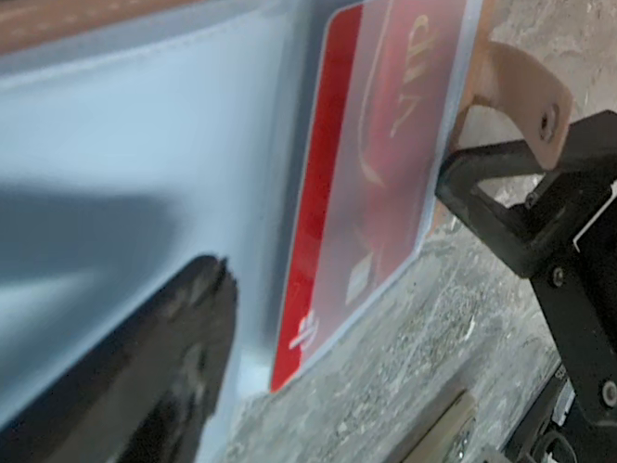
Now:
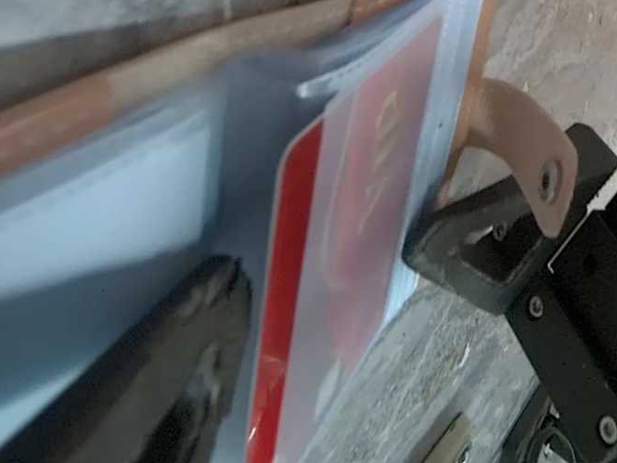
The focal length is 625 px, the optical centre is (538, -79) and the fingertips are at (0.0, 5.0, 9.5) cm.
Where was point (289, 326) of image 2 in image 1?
[323, 211]
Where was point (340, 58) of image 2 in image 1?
out of view
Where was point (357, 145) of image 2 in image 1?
[391, 48]
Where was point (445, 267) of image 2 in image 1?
[468, 206]
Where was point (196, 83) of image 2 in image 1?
out of view
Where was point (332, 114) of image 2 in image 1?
[369, 6]
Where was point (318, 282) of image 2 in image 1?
[355, 168]
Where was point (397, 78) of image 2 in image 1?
[427, 6]
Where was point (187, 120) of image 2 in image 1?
[255, 10]
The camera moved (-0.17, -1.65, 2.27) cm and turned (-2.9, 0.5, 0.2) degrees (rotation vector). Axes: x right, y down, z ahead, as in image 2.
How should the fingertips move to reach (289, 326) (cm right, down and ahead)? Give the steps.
Match in image 1: (323, 211)
Lens distortion: small
Corrected for the turn = (323, 211) rotated by (2.9, -0.5, -0.2) degrees = (323, 175)
Parallax in y = 175 − 326 = -151 px
Pixels from centre = 175 − (-79) = 254 px
Depth = (focal length × move down − pixels from centre × move ahead) ÷ parallax = (625 × (-1.65) − 254 × 2.27) ÷ (-151) = (-1031.25 − 576.58) ÷ (-151) = -1607.83 ÷ (-151) = 10.6 cm
Right of the camera ≈ -4.3 cm
Down from the camera ≈ 6.4 cm
From the fingertips = (right, down, depth) − fingertips = (-4.3, 6.4, 10.6) − (0.0, 5.0, 9.5) = (-4.3, 1.4, 1.1) cm
Would closing now pinch that exact spot? maybe
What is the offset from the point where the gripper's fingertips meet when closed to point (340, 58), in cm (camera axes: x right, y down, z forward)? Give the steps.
Match in image 1: out of view, so can't triangulate
Depth by eye ≈ 10.8 cm
Right of the camera ≈ -3.4 cm
Down from the camera ≈ 2.2 cm
From the fingertips = (right, down, depth) − fingertips = (-3.4, 2.2, 10.8) − (0.0, 5.0, 9.5) = (-3.4, -2.8, 1.3) cm
Would closing now pinch that exact spot? no
